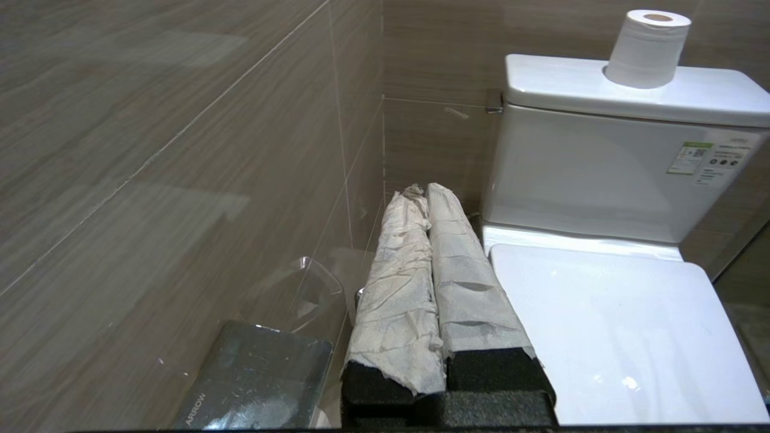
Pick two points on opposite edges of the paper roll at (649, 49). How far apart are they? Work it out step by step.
Real size ≈ 9.6 cm
Edges: (617, 39), (678, 59)
Size in pixels = sqrt((678 - 617)^2 + (59 - 39)^2) = 64 px
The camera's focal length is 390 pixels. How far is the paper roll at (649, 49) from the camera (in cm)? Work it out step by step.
Distance = focal length * real size / size in pixels = 390 * 9.6 / 64 = 58.5 cm
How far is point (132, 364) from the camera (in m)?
0.26
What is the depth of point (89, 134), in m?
0.20
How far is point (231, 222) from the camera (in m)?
0.36
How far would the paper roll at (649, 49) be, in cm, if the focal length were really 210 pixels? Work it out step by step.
Distance = focal length * real size / size in pixels = 210 * 9.6 / 64 = 31.5 cm
